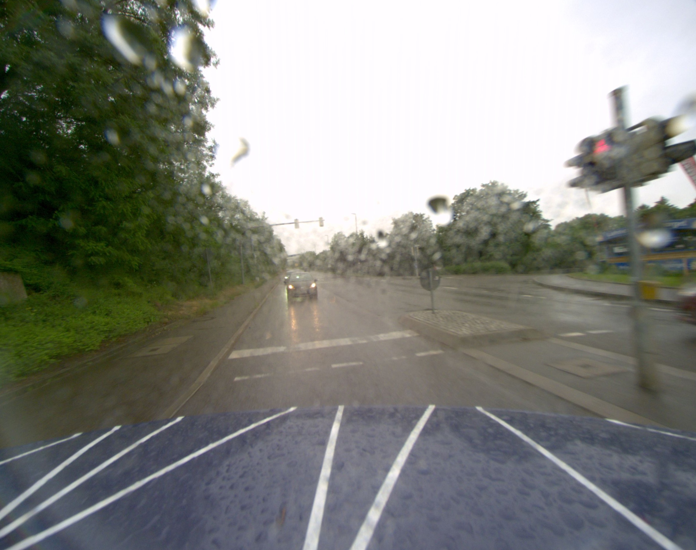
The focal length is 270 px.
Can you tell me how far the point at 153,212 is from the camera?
1277 centimetres

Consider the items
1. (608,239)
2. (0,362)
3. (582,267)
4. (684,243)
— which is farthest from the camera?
(582,267)

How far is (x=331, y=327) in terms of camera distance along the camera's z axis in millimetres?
7672

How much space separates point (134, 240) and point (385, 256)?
38.3 metres

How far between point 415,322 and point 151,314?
26.3 feet

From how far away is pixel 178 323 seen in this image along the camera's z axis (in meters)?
9.45

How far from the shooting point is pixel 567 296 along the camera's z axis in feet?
37.6

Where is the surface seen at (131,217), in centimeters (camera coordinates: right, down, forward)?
(-769, -203, 933)

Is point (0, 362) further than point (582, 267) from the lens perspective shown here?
No

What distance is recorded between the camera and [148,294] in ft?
32.2

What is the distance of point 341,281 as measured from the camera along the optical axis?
94.9 feet

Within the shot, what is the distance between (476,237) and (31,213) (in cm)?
4110

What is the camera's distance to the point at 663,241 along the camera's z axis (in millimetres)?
15020

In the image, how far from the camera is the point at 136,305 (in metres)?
8.43

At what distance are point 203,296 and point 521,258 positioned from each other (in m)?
36.7

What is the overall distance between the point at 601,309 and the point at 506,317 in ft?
10.9

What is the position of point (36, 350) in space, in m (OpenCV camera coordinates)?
(-5.27, 1.27, 4.44)

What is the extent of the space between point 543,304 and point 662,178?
8462 mm

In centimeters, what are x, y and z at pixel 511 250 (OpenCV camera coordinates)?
(2117, -314, 3515)

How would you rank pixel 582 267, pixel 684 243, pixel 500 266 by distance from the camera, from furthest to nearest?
pixel 582 267
pixel 500 266
pixel 684 243

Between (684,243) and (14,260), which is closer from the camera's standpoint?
(14,260)

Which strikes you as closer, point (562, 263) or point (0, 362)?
point (0, 362)

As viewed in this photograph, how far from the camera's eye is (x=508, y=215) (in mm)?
37974
